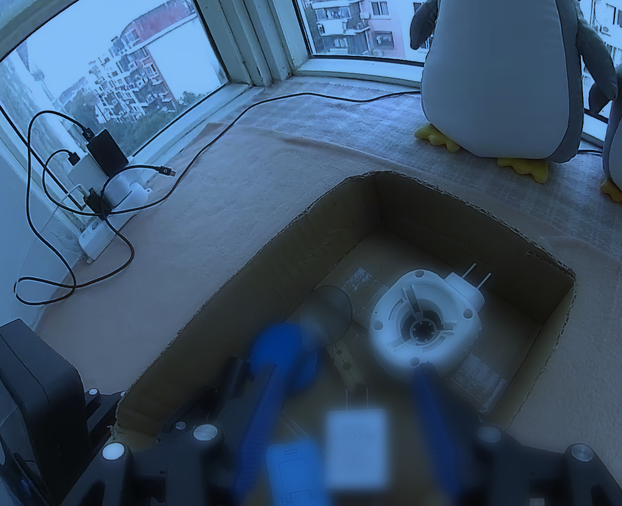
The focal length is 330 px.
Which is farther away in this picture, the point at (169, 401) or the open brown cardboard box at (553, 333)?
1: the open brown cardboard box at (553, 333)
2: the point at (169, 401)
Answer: 2: the point at (169, 401)
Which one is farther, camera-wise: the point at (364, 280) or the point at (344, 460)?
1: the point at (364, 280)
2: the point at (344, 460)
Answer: 1: the point at (364, 280)
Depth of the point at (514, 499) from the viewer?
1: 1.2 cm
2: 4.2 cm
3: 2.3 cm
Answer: 2: 4.2 cm
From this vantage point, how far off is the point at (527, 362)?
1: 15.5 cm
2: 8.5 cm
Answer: 1: 15.5 cm
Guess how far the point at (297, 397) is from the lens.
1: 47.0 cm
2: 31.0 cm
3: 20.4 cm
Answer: 3: 20.4 cm
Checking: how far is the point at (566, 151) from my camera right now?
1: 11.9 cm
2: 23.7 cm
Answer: 2: 23.7 cm
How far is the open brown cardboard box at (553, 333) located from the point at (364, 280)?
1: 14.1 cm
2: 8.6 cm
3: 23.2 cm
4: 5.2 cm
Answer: 1: 14.1 cm
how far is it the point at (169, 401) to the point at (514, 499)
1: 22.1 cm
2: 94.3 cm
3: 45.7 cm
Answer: 1: 22.1 cm
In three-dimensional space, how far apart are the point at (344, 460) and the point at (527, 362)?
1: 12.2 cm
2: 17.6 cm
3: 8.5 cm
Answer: 1: 12.2 cm
